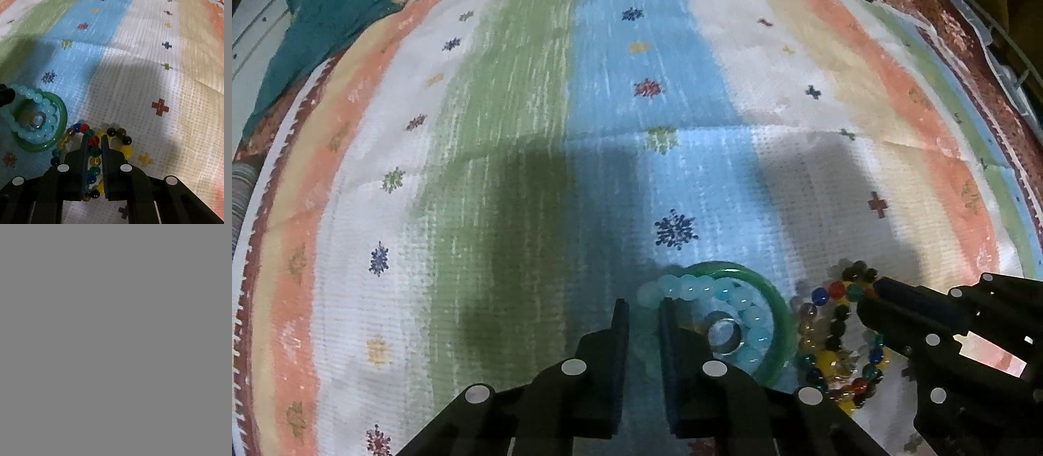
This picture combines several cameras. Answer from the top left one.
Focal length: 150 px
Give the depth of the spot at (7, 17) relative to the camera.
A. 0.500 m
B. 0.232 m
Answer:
B
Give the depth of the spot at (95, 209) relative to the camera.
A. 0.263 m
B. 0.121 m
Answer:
B
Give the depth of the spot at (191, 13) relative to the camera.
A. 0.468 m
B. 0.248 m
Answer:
B
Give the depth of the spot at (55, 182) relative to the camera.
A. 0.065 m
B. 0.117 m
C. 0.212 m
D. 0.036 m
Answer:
A
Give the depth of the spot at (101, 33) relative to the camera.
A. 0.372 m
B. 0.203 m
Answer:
B
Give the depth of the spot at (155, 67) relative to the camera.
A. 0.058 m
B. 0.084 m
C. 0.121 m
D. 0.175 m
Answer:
D
